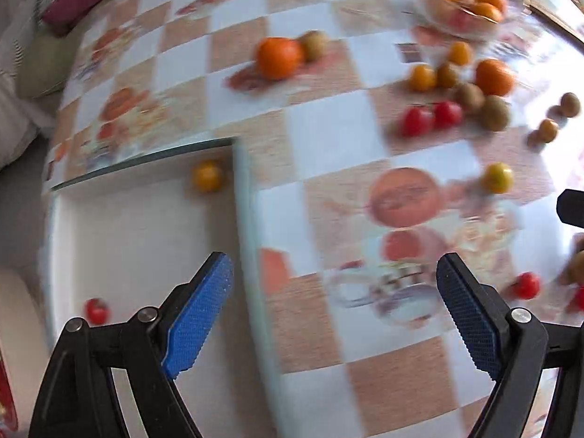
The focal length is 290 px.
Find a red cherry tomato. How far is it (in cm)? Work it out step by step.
Location: (418, 117)
Edges: (417, 105), (417, 135)
Apparent size = 135 − 105 = 30 px
Physical size ≈ 2.2 cm
Depth = focal length × physical size / apparent size = 290 × 2.2 / 30 = 21.3 cm
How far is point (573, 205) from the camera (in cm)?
11.3
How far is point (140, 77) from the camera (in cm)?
25.2
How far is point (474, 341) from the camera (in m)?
0.069
